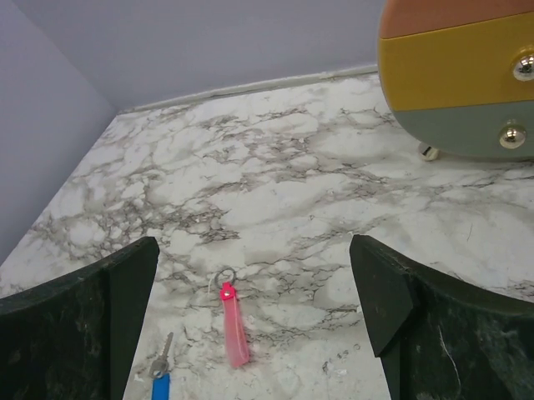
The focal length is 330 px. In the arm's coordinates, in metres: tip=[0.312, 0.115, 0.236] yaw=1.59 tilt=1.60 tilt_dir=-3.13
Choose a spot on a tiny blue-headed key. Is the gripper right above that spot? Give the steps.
Tiny blue-headed key: pixel (160, 366)
Going straight down, the gripper lands at: (354, 365)
Error right in the image ≈ -0.225 m
Error up in the image ≈ 0.025 m
Image right, in the arm's axes = (cos(yaw), sin(yaw)) = (cos(1.59), sin(1.59)) = (-0.019, 1.000)
Image up, in the arm's axes = (-sin(yaw), cos(yaw)) = (-1.000, -0.019)
Move = error right × image right + error up × image up = -0.225 × (-0.019, 1.000) + 0.025 × (-1.000, -0.019) = (-0.021, -0.225) m
Goal = tip + move = (0.312, 0.115) + (-0.021, -0.225) = (0.291, -0.110) m
Length of the move = √((-0.021)² + (-0.225)²) = 0.226 m
Lined up (within 0.02 m)? 0.226 ≥ 0.02, so no
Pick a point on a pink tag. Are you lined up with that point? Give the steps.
Pink tag: pixel (234, 332)
Going straight down, the gripper lands at: (354, 365)
Error right in the image ≈ -0.127 m
Error up in the image ≈ 0.048 m
Image right, in the arm's axes = (cos(yaw), sin(yaw)) = (cos(1.59), sin(1.59)) = (-0.019, 1.000)
Image up, in the arm's axes = (-sin(yaw), cos(yaw)) = (-1.000, -0.019)
Move = error right × image right + error up × image up = -0.127 × (-0.019, 1.000) + 0.048 × (-1.000, -0.019) = (-0.046, -0.128) m
Goal = tip + move = (0.312, 0.115) + (-0.046, -0.128) = (0.266, -0.013) m
Length of the move = √((-0.046)² + (-0.128)²) = 0.136 m
Lined up (within 0.02 m)? 0.136 ≥ 0.02, so no
